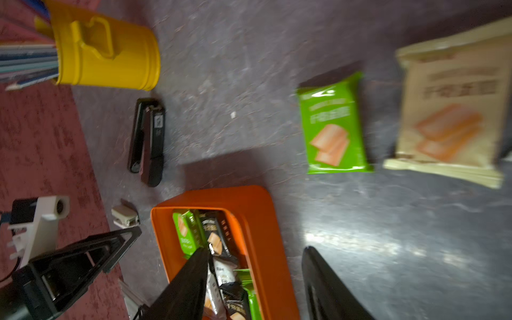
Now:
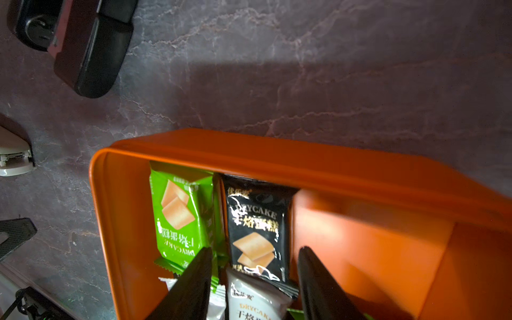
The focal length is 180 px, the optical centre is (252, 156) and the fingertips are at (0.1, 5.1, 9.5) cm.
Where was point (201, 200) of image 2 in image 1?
[188, 221]
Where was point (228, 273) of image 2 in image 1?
[213, 258]
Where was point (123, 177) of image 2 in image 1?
[163, 218]
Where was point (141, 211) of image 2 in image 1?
[172, 232]
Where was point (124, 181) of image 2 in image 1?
[164, 219]
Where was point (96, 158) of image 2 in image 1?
[151, 212]
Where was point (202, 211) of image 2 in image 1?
[190, 226]
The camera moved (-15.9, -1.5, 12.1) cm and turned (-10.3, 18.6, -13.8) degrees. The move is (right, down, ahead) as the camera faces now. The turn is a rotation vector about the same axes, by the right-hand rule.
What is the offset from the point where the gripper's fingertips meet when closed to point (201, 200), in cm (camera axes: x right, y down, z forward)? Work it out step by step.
Same point in image 1: (188, 221)
Lens distortion: small
Corrected for the turn = (188, 221) rotated by (10.3, -18.6, 13.8) degrees = (103, 169)
Disparity in x = 103 - 201 = -98 px
Pixels from centre = 103 - 252 = -149 px
Depth = (focal length × move right - pixels from centre × move ahead) / disparity = (180 × (-15.9) - (-149) × 12.1) / (-98) = (-2862 - (-1802.9)) / (-98) = -1059.1 / (-98) = 10.8 cm
Right of the camera ≈ -3.1 cm
Down from the camera ≈ 2.4 cm
From the fingertips = (right, down, depth) - fingertips = (-3.1, 2.4, 10.8) - (0.1, 5.1, 9.5) = (-3.2, -2.7, 1.3) cm
Between the fingers? no
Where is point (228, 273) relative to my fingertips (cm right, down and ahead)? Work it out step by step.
Same point in image 1: (213, 258)
Lens distortion: small
Corrected for the turn = (213, 258) rotated by (10.3, -18.6, 13.8) degrees = (129, 211)
Disparity in x = 129 - 228 = -99 px
Pixels from centre = 129 - 252 = -123 px
Depth = (focal length × move right - pixels from centre × move ahead) / disparity = (180 × (-15.9) - (-123) × 12.1) / (-99) = (-2862 - (-1488.3)) / (-99) = -1373.7 / (-99) = 13.9 cm
Right of the camera ≈ -1.9 cm
Down from the camera ≈ 8.5 cm
From the fingertips = (right, down, depth) - fingertips = (-1.9, 8.5, 13.9) - (0.1, 5.1, 9.5) = (-2.0, 3.4, 4.4) cm
Between the fingers? no
